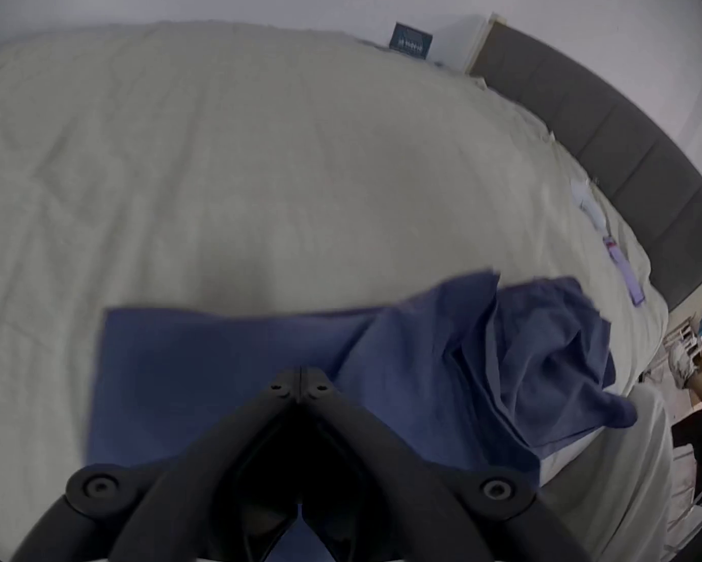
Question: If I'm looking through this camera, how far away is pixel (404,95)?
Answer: 462 millimetres

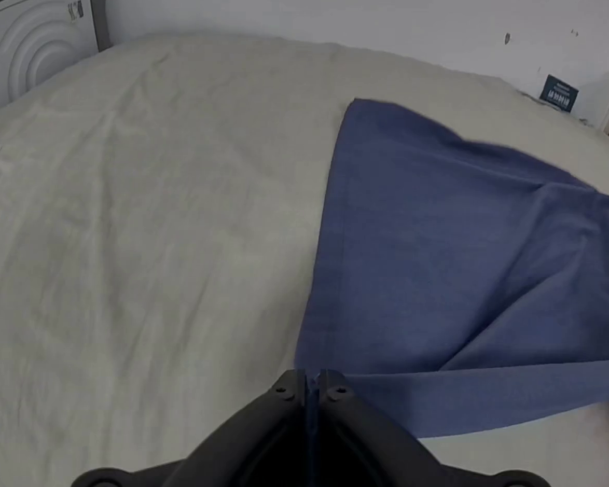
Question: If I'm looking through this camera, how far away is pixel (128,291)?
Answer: 195 millimetres

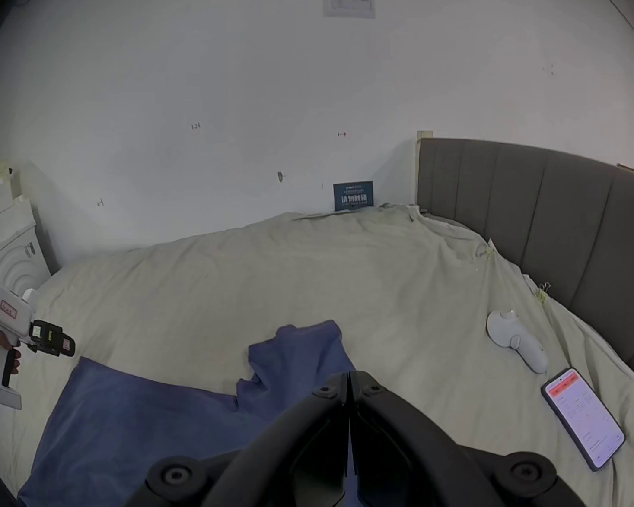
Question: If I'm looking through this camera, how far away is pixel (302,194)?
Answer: 1050 millimetres

